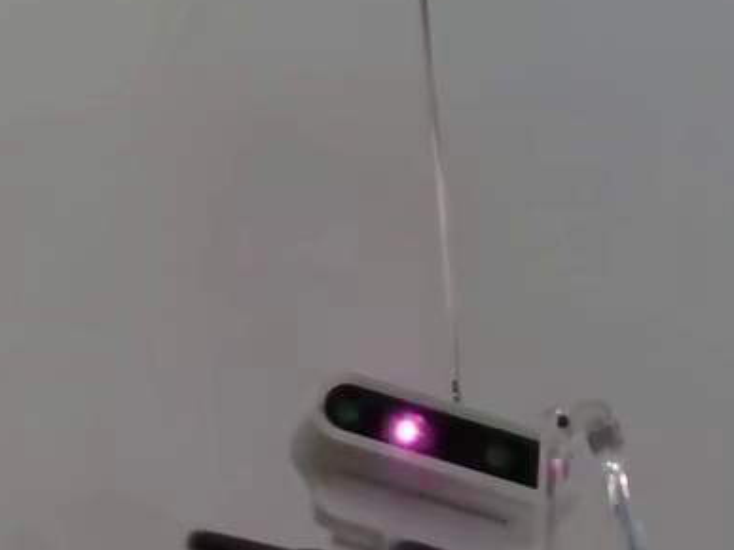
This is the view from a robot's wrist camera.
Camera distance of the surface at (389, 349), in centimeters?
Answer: roughly 72.0 cm
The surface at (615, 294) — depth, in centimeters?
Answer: roughly 72.2 cm
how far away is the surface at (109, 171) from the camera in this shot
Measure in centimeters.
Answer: roughly 74.7 cm
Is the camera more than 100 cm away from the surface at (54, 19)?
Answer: no
